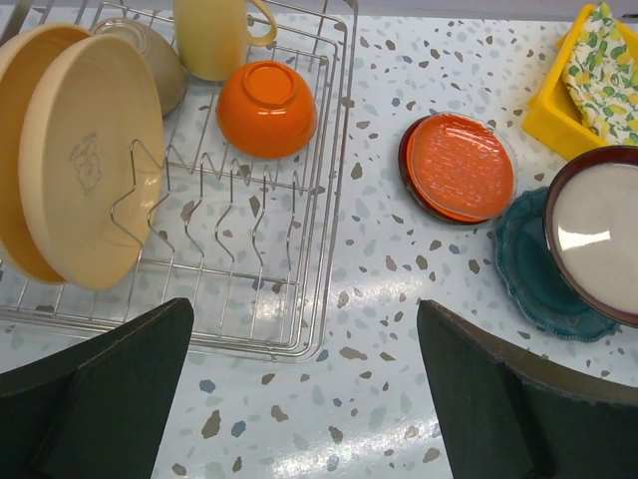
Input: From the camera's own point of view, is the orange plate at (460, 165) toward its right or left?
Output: right
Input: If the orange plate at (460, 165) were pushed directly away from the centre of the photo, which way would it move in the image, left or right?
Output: right
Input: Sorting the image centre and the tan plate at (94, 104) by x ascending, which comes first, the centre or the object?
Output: the object
